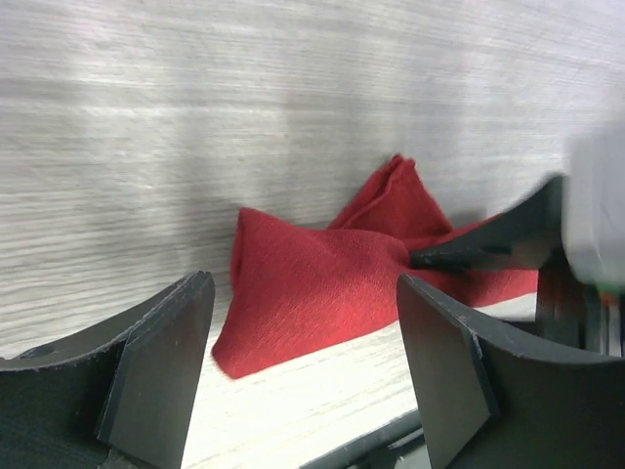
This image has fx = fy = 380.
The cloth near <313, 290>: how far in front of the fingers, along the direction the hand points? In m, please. 0.009 m forward.
